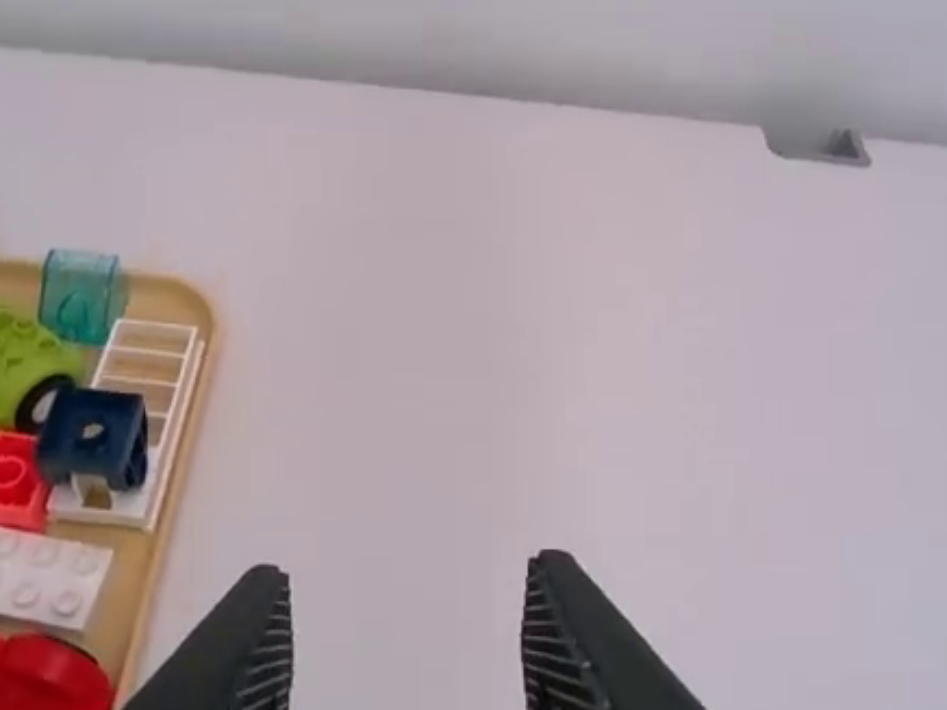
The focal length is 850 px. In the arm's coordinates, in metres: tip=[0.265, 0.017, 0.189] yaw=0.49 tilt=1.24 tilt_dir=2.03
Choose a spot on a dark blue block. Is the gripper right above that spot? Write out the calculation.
Dark blue block: pixel (96, 439)
Going straight down, the gripper lands: below the image
Offset right in the image ≈ -0.103 m
Offset up in the image ≈ 0.139 m
Image right, in the arm's axes = (cos(yaw), sin(yaw)) = (cos(0.49), sin(0.49)) = (0.882, 0.471)
Image up, in the arm's axes = (-sin(yaw), cos(yaw)) = (-0.471, 0.882)
Move = offset right × image right + offset up × image up = -0.103 × (0.882, 0.471) + 0.139 × (-0.471, 0.882) = (-0.156, 0.074) m
Goal = tip + move = (0.265, 0.017) + (-0.156, 0.074) = (0.109, 0.091) m
Length of the move = √((-0.156)² + 0.074²) = 0.173 m
Lined up (within 0.02 m)? 0.173 ≥ 0.02, so no
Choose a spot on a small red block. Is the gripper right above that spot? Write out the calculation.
Small red block: pixel (1, 476)
Going straight down, the gripper lands: below the image
Offset right in the image ≈ -0.143 m
Offset up in the image ≈ 0.138 m
Image right, in the arm's axes = (cos(yaw), sin(yaw)) = (cos(0.49), sin(0.49)) = (0.882, 0.471)
Image up, in the arm's axes = (-sin(yaw), cos(yaw)) = (-0.471, 0.882)
Move = offset right × image right + offset up × image up = -0.143 × (0.882, 0.471) + 0.138 × (-0.471, 0.882) = (-0.191, 0.054) m
Goal = tip + move = (0.265, 0.017) + (-0.191, 0.054) = (0.074, 0.071) m
Length of the move = √((-0.191)² + 0.054²) = 0.198 m
Lined up (within 0.02 m)? 0.198 ≥ 0.02, so no
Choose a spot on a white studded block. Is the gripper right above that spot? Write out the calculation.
White studded block: pixel (22, 574)
Going straight down, the gripper lands: below the image
Offset right in the image ≈ -0.130 m
Offset up in the image ≈ 0.105 m
Image right, in the arm's axes = (cos(yaw), sin(yaw)) = (cos(0.49), sin(0.49)) = (0.882, 0.471)
Image up, in the arm's axes = (-sin(yaw), cos(yaw)) = (-0.471, 0.882)
Move = offset right × image right + offset up × image up = -0.130 × (0.882, 0.471) + 0.105 × (-0.471, 0.882) = (-0.164, 0.031) m
Goal = tip + move = (0.265, 0.017) + (-0.164, 0.031) = (0.101, 0.048) m
Length of the move = √((-0.164)² + 0.031²) = 0.167 m
Lined up (within 0.02 m)? 0.167 ≥ 0.02, so no
